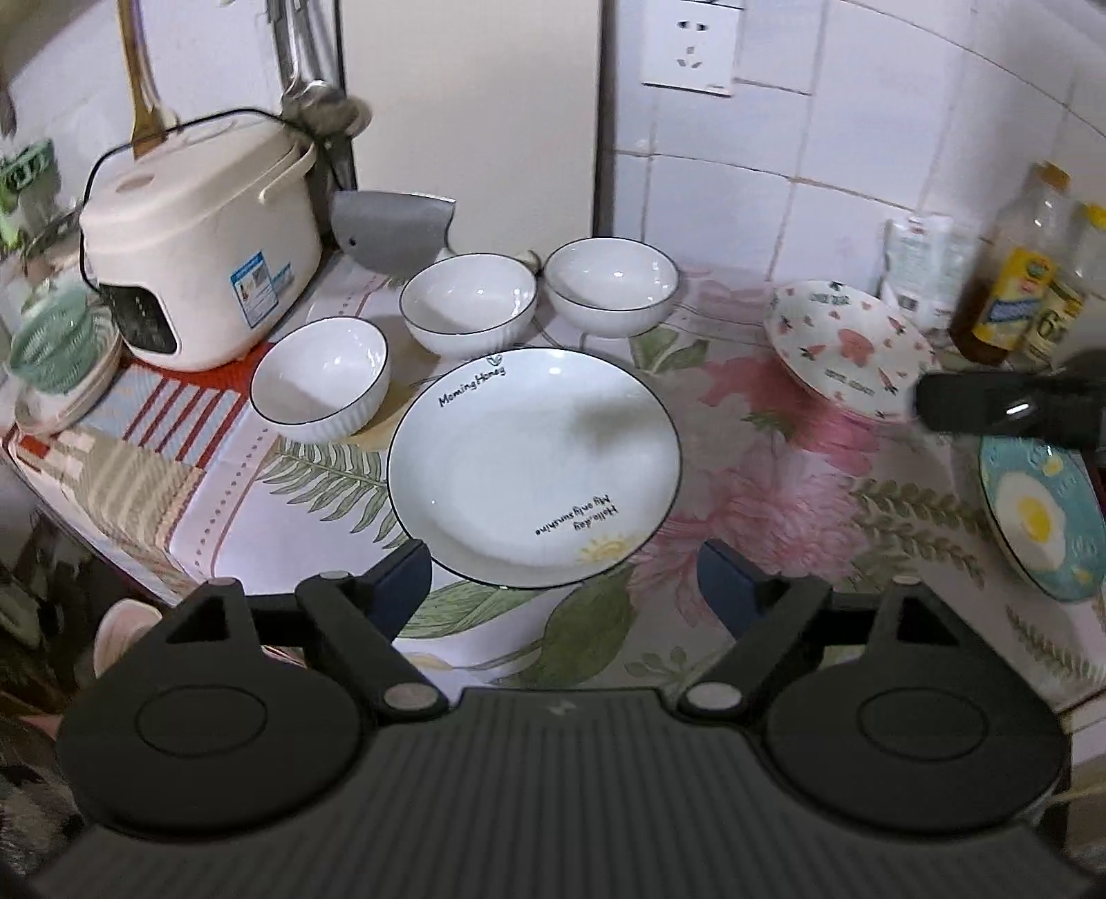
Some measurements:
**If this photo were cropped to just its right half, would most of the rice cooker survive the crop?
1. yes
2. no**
2

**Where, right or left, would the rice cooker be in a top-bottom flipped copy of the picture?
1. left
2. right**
1

